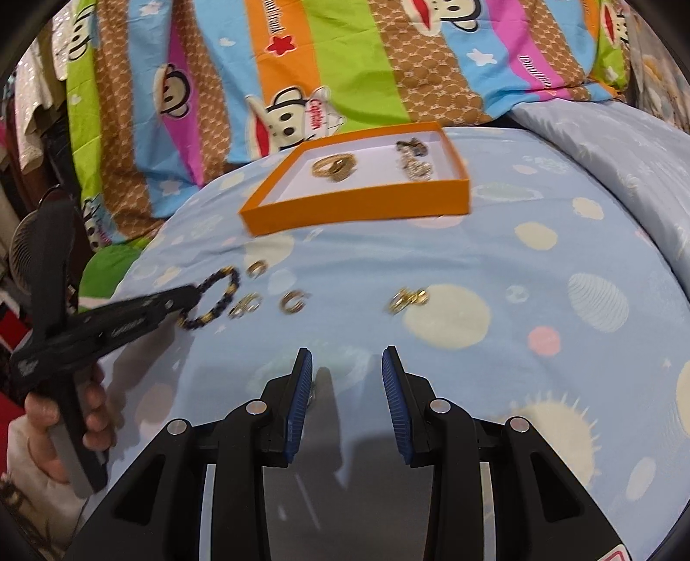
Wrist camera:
Operator: Roughly how far is the point at (x=192, y=307) from the point at (x=367, y=459) in the actual scene?
Robot: About 188 millimetres.
Operator: Could you check if the point at (x=230, y=436) is closer to the camera than 100 millimetres? (yes/no)
Robot: Yes.
Operator: Give me the depth of the point at (x=189, y=272).
Robot: About 257 millimetres.
Operator: Is distance camera to the point at (x=140, y=271) smaller than 600 millimetres? (yes/no)
Robot: Yes.
Operator: distance the point at (x=140, y=271) and the point at (x=339, y=97)
Robot: About 475 millimetres.
